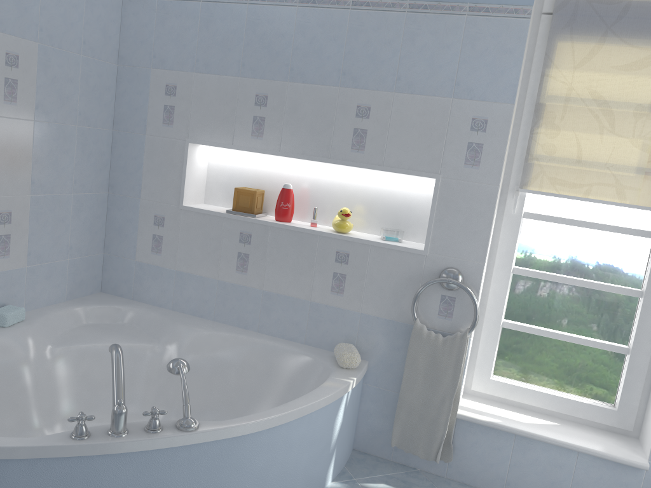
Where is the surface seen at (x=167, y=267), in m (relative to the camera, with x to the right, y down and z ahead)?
(-0.83, 0.12, 2.95)

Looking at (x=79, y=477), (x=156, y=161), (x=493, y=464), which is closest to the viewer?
(x=79, y=477)

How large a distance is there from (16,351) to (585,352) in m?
2.45

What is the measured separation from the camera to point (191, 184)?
2908 millimetres

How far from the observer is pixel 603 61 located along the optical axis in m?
2.32

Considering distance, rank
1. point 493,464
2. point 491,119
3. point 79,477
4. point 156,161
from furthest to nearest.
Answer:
point 156,161 > point 493,464 > point 491,119 > point 79,477

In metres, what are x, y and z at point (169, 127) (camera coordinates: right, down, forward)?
(-0.79, -0.59, 2.85)

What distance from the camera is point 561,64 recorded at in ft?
7.78

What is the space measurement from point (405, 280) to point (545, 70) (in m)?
1.08

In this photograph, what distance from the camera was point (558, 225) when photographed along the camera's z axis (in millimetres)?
2472

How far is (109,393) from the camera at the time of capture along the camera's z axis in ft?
8.54

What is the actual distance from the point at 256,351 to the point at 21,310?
1060 mm

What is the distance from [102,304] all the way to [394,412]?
5.17 feet

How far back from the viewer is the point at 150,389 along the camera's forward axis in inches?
104

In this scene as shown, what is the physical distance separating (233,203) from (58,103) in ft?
3.01

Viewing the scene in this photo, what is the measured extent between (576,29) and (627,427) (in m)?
1.71

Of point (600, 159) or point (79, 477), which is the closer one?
point (79, 477)

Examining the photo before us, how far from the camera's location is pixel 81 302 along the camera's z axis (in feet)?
9.51

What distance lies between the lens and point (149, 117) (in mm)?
2884

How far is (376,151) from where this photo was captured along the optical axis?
8.21 ft

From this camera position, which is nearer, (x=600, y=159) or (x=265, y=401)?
(x=600, y=159)

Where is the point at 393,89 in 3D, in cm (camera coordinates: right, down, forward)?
(29, -67, 245)
